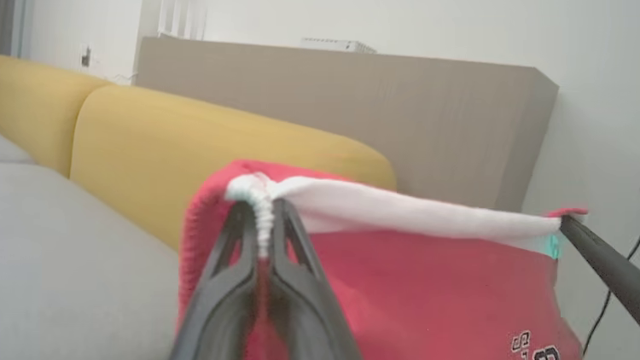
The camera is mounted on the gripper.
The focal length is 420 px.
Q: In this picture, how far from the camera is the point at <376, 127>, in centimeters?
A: 106.6 centimeters
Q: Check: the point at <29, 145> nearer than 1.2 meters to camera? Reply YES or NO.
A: NO
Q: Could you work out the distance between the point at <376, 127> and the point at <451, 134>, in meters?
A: 0.184 meters
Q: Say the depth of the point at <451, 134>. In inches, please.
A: 37.8 inches
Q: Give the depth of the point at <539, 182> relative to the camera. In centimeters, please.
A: 112.2 centimeters
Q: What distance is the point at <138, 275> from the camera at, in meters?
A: 0.745 meters
